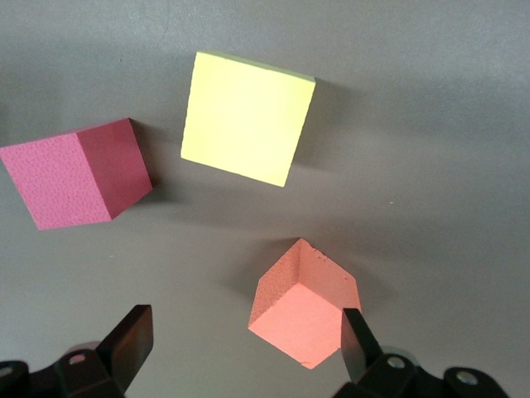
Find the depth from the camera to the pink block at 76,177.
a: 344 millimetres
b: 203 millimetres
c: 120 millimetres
b
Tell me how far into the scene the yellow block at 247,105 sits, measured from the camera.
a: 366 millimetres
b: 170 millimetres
b
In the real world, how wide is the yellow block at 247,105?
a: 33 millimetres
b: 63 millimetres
b
